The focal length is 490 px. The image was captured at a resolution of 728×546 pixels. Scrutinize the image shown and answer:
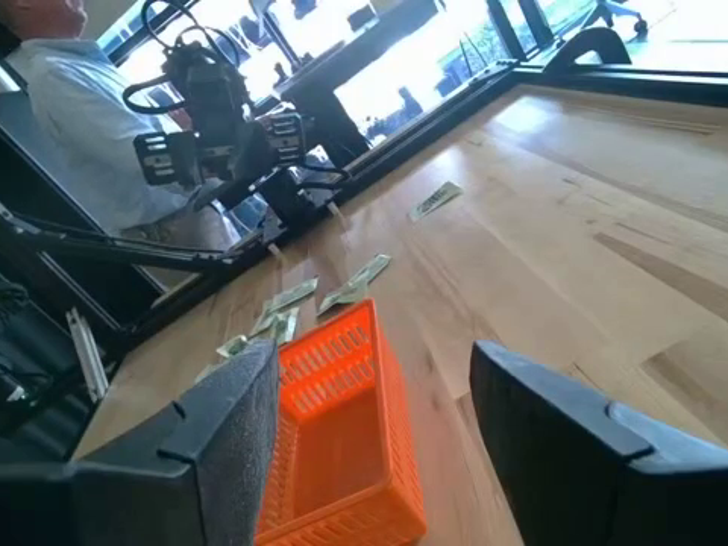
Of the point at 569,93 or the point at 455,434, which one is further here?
the point at 569,93

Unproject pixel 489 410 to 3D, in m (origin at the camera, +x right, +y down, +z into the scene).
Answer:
(0.024, 0.026, 0.096)

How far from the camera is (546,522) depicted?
0.257 ft

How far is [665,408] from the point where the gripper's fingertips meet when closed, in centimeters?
18.1

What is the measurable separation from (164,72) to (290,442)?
1.464 ft

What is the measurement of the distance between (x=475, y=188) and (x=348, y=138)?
27.07 inches

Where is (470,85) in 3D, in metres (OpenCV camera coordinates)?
(0.157, -0.277, 0.740)

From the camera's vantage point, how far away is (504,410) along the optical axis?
0.298 ft

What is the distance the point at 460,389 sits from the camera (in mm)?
306

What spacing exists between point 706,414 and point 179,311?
0.68 meters

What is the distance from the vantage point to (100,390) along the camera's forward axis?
662 millimetres

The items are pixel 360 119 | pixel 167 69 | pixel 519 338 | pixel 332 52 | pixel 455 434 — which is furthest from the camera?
pixel 360 119

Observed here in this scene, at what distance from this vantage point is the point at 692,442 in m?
0.07

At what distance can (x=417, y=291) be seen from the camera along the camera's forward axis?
0.42m

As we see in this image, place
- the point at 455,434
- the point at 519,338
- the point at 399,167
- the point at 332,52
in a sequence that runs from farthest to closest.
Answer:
the point at 332,52 → the point at 399,167 → the point at 519,338 → the point at 455,434

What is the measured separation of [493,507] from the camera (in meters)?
0.23

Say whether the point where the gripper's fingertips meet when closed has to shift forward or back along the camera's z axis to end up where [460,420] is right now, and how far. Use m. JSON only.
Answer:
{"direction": "forward", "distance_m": 0.176}

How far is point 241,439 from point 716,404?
0.22 m

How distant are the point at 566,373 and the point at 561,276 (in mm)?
86

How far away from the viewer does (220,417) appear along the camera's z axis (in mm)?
69

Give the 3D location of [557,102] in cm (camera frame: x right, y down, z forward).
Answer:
(21.6, -19.2, 56.8)

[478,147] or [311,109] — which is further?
[311,109]

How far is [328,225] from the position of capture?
68.9cm

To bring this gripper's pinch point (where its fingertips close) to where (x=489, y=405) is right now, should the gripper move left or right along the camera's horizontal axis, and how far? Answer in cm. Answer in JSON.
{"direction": "right", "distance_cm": 2.0}

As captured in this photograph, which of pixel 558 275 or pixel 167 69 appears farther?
pixel 167 69

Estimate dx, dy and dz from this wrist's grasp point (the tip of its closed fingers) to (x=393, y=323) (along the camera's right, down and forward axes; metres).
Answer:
(0.020, 0.022, 0.295)

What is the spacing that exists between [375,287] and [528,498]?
39.0 centimetres
